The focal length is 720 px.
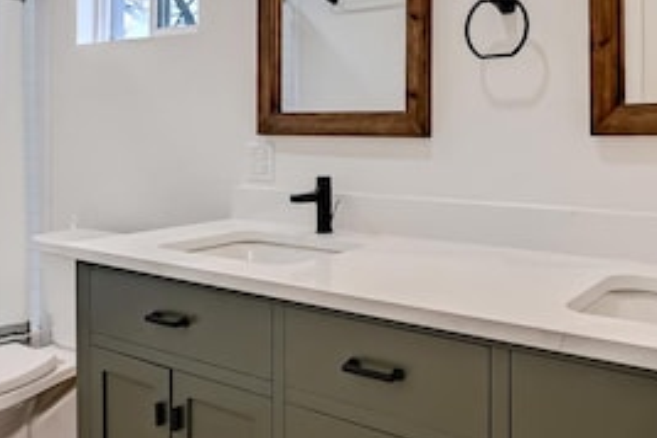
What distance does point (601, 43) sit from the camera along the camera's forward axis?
1447 mm

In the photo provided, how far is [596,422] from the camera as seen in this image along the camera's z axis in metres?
0.96

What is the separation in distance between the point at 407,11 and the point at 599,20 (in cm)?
50

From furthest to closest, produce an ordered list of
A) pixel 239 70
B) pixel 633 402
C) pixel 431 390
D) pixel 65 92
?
1. pixel 65 92
2. pixel 239 70
3. pixel 431 390
4. pixel 633 402

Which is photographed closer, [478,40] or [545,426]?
[545,426]

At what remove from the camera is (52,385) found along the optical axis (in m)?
2.26

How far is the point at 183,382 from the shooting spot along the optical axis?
1.55 m

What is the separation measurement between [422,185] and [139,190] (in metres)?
1.15

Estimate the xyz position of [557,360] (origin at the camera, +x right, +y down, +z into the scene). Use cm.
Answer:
(33, 20, 100)

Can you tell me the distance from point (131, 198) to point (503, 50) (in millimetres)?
1465

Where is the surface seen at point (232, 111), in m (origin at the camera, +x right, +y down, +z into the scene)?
(-0.28, -0.33, 2.21)

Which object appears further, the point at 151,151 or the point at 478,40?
the point at 151,151

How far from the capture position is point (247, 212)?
2.15 m

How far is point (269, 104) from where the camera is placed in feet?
6.79

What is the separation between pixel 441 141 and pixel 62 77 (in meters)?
1.71

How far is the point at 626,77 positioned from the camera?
144cm

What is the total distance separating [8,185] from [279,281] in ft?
6.30

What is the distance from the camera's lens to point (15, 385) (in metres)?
2.13

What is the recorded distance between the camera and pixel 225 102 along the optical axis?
2229 mm

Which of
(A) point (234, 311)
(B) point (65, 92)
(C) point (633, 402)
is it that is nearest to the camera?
(C) point (633, 402)

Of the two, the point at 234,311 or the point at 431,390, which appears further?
the point at 234,311

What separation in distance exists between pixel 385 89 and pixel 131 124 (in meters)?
1.08

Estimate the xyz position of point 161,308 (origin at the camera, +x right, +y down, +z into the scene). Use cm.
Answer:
(-35, 19, 159)
